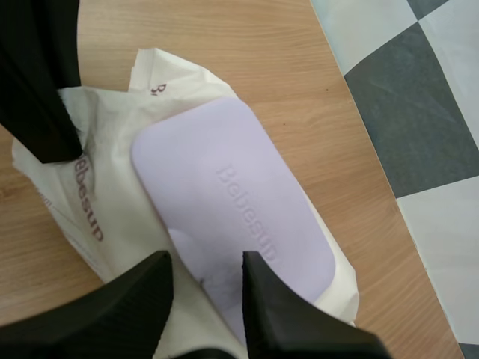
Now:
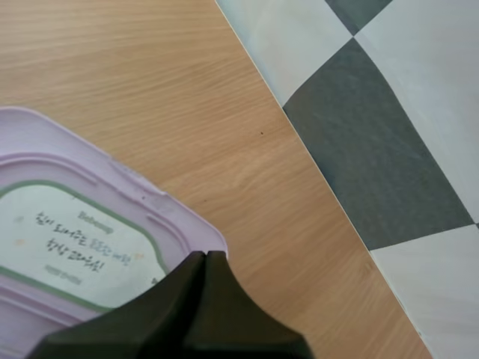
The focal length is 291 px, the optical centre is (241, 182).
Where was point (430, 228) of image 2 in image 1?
[451, 176]
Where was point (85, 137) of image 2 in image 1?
[210, 55]
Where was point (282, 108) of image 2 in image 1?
[343, 76]
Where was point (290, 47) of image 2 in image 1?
[363, 26]
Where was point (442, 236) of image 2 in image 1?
[460, 183]
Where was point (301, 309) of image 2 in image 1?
[342, 221]
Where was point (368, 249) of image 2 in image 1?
[395, 197]
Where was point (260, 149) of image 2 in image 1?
[324, 102]
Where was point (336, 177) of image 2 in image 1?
[379, 135]
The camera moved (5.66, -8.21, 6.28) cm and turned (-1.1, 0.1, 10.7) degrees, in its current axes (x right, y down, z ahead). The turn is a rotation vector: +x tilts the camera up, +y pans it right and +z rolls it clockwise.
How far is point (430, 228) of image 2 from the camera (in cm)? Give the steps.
Match in image 1: (451, 176)
Lens distortion: small
Corrected for the turn = (451, 176) rotated by (1.1, -0.1, -10.7) degrees = (445, 132)
Disparity in y = 132 - 228 = -96 px
Pixels from centre = 132 - 182 = -50 px
Depth = (focal length * move down - pixels from centre * move ahead) / disparity = (291 * (-8.21) - (-50) * 6.28) / (-96) = (-2389.11 - (-314)) / (-96) = -2075.11 / (-96) = 21.6 cm
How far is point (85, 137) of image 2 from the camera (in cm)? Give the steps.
Match in image 1: (210, 55)
Lens distortion: small
Corrected for the turn = (210, 55) rotated by (1.1, -0.1, -10.7) degrees = (185, 56)
Disparity in x = 185 - 85 = 100 px
Pixels from centre = 185 - 241 = -56 px
Depth = (focal length * move right - pixels from centre * move ahead) / disparity = (291 * 5.66 - (-56) * 6.28) / 100 = (1647.06 - (-351.68)) / 100 = 1998.74 / 100 = 20.0 cm
